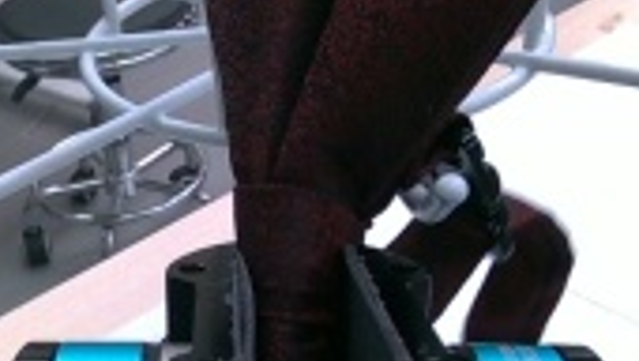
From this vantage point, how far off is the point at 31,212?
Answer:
~160.0cm
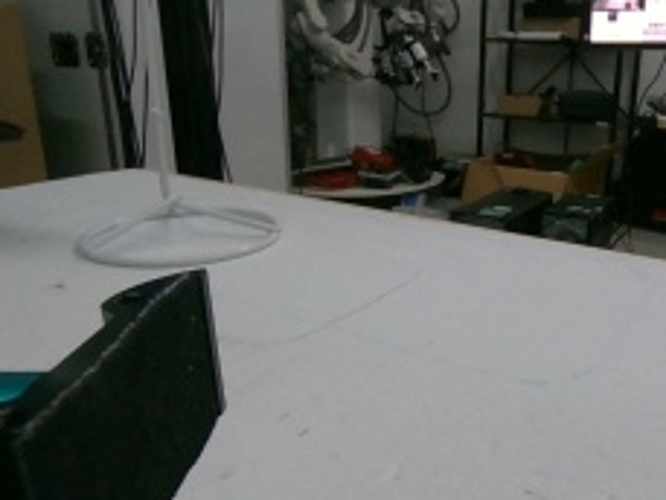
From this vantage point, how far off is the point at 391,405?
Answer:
~24.7cm
